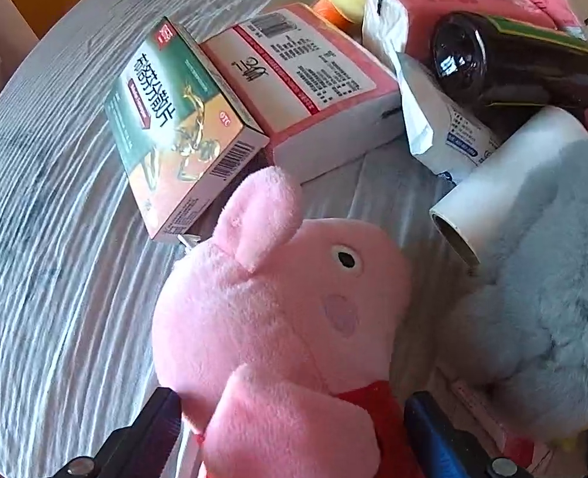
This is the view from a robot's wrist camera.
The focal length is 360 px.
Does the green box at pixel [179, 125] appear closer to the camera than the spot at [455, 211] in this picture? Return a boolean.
false
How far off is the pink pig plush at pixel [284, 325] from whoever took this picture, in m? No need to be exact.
I'd say 0.11 metres.
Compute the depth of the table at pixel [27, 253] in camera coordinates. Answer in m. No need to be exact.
It's 0.21 metres away.
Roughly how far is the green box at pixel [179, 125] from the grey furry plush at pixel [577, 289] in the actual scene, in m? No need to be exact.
I get 0.19 metres.
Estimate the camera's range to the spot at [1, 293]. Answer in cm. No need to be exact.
It's roughly 20 centimetres from the lens.
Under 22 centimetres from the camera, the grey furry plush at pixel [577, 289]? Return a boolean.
true
